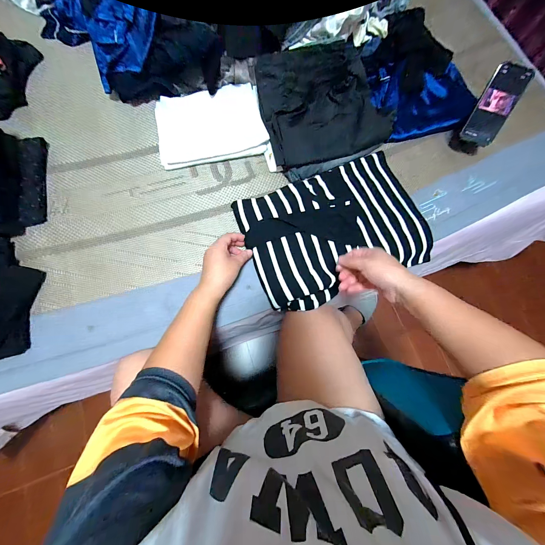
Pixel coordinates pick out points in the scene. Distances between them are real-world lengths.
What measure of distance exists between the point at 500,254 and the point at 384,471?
0.84m

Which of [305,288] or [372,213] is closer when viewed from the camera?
[305,288]

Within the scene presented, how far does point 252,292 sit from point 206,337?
0.14 m

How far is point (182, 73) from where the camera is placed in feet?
2.00

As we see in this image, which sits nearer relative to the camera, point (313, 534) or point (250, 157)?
point (313, 534)

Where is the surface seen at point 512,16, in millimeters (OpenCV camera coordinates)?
(1100, -1175, 1146)

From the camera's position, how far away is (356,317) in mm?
941

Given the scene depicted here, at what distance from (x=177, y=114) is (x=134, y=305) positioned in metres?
0.46

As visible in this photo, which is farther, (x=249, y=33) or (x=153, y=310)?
(x=249, y=33)

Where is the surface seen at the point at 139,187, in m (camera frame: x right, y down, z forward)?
(-0.305, -0.197, 0.575)

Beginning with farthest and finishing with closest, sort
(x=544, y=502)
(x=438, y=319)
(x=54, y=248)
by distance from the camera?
(x=54, y=248)
(x=438, y=319)
(x=544, y=502)

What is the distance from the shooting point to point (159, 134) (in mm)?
595

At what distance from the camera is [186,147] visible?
593mm

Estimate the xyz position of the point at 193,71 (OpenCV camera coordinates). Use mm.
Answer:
(-194, -493, 612)

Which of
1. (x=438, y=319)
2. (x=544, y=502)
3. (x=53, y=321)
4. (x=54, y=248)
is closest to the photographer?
(x=544, y=502)

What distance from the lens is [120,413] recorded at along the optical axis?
0.30 meters

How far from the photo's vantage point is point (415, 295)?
1.189 feet

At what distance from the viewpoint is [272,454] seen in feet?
1.15

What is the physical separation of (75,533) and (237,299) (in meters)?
0.35

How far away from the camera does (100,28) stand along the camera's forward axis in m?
0.55

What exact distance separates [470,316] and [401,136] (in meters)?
0.49

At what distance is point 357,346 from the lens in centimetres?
97.2

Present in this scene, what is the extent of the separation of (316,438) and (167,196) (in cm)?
55.4
